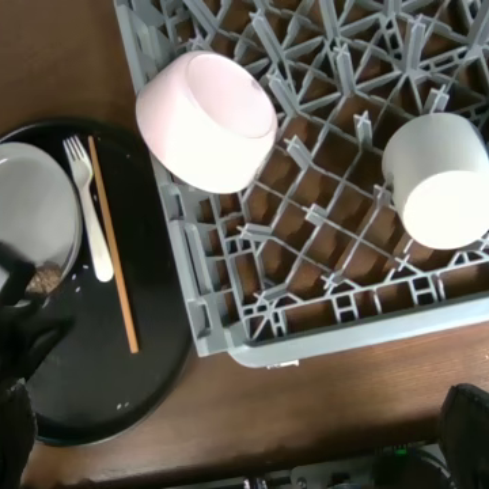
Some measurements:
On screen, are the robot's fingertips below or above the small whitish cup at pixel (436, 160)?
below
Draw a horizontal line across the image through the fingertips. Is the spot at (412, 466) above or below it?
below
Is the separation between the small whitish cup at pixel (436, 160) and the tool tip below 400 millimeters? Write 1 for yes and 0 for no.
1
